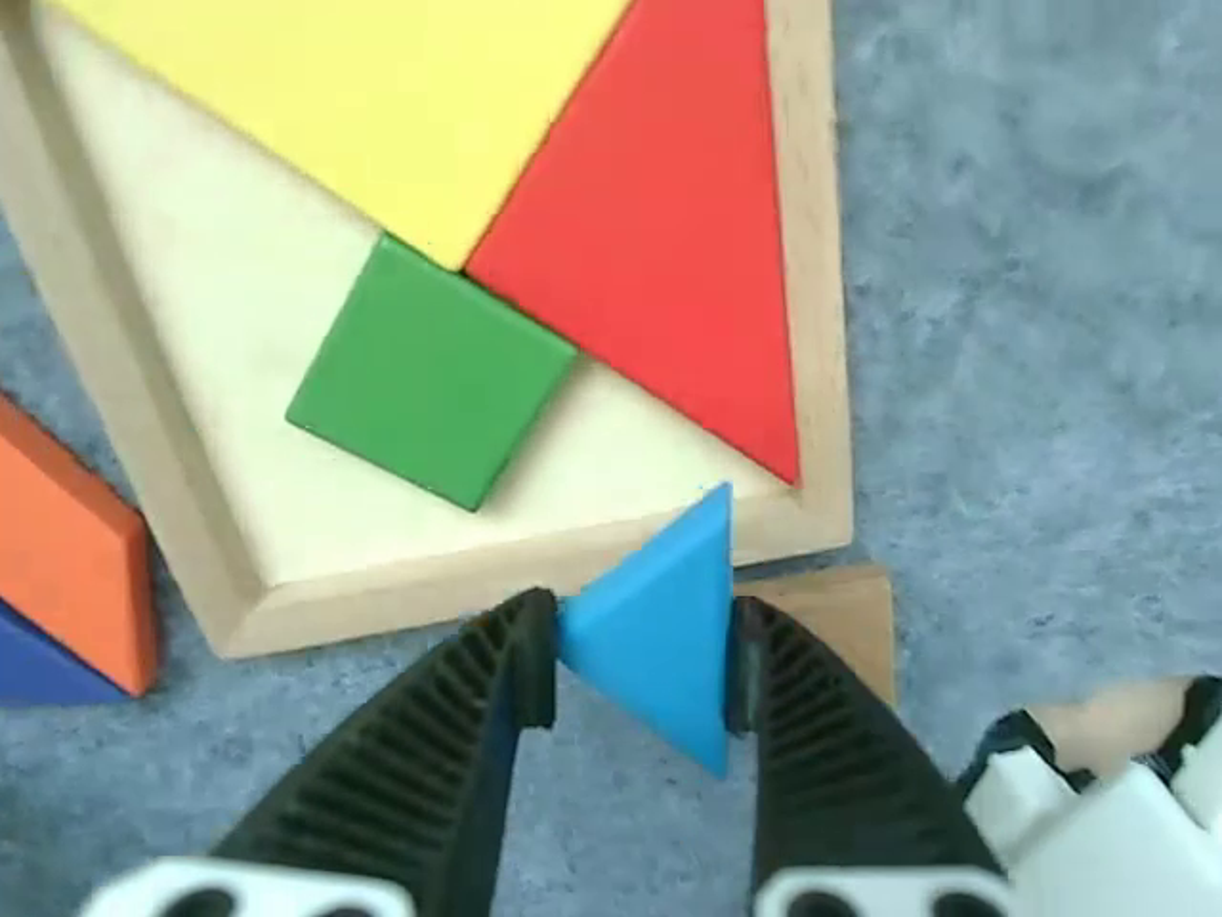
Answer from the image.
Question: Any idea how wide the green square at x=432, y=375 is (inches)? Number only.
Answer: 1.3

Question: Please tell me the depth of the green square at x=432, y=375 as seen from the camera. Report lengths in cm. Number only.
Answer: 13.6

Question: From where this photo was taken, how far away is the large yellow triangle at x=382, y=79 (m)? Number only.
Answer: 0.117

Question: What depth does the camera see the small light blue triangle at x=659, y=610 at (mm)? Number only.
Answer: 119

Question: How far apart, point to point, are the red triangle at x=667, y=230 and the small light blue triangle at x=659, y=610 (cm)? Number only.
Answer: 5.6

